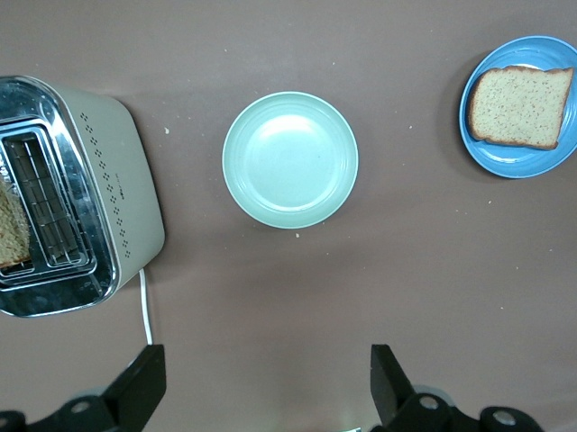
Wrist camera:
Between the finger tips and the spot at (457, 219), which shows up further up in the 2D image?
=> In the 2D image, the spot at (457, 219) appears further up.
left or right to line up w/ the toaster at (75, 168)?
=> Left, judging by the image.
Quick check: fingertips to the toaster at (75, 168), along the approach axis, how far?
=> About 7.6 in along the axis.
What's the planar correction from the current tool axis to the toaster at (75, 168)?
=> The gripper should go 8.2 in to the left and 3.8 in up.
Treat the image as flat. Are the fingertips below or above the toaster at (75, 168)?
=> The fingertips appear below the toaster at (75, 168) in the image.
